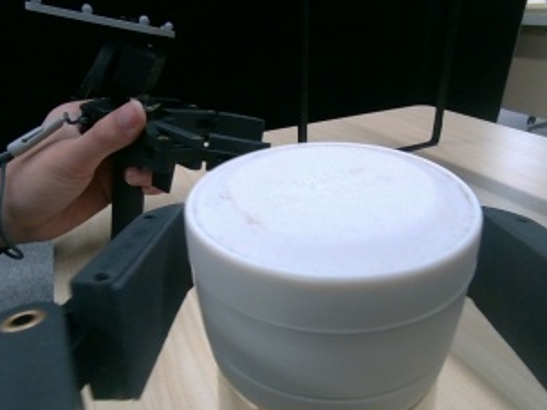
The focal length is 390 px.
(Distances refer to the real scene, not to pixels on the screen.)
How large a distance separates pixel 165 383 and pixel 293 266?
7.74 inches

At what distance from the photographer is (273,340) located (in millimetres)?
65

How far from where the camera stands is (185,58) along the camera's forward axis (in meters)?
0.943

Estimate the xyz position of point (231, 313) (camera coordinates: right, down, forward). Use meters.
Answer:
(-0.007, 0.018, 0.067)

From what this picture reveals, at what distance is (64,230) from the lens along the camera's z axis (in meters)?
0.329

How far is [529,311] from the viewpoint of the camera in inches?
2.89

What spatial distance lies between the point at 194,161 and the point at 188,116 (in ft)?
0.144

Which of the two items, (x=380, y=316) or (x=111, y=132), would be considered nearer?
(x=380, y=316)

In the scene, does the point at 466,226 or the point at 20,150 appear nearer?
the point at 466,226

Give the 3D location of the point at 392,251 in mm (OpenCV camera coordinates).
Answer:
(19, 7, 61)

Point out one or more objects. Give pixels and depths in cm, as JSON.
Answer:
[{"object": "white-lidded jar", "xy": [331, 273], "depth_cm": 5.8}]

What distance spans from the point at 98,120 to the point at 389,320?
27.1 centimetres

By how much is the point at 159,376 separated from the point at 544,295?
0.211 meters

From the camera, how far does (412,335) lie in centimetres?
6.4

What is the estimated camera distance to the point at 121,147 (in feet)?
0.925

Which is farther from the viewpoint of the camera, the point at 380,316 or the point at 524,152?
the point at 524,152

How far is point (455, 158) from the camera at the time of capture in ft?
1.604

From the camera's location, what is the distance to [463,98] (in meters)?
1.352
